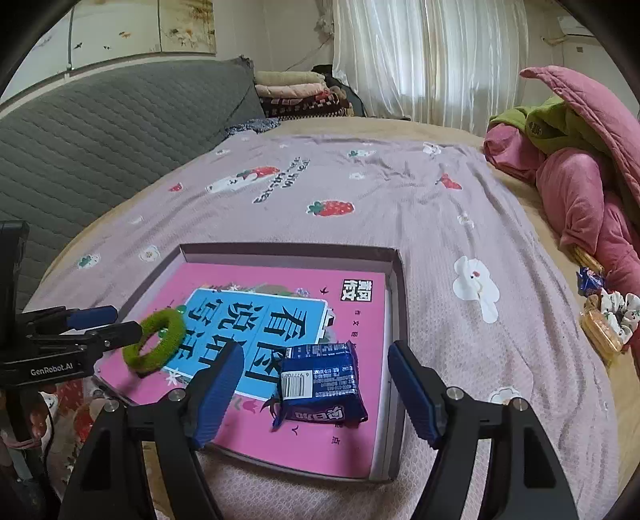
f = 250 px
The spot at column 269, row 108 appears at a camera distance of 149.8 centimeters.
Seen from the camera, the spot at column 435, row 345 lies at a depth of 19.5 centimeters.
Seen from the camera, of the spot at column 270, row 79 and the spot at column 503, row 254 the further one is the spot at column 270, row 79.
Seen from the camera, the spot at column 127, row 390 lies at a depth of 17.1 centimeters.
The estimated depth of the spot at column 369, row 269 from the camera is 27.2 centimeters.
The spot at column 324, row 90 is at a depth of 141.4 centimeters.
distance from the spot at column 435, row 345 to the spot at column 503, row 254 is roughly 20.3 centimeters
